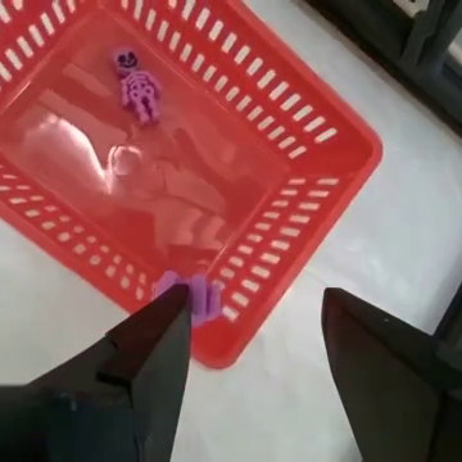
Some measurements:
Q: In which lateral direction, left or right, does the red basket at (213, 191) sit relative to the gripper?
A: Left.
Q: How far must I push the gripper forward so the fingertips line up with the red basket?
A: 4.4 in.
